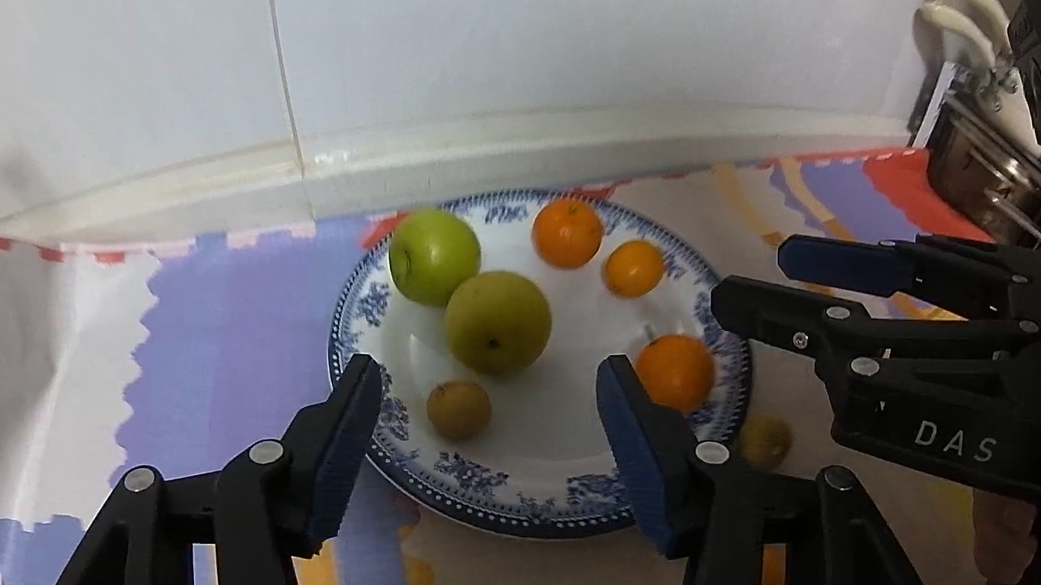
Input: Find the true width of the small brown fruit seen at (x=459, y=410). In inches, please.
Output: About 1.1 inches.
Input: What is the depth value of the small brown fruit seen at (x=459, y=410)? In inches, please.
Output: About 7.1 inches from the camera.
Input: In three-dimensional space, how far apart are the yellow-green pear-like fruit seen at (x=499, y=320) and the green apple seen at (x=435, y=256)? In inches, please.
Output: The distance is about 2.0 inches.
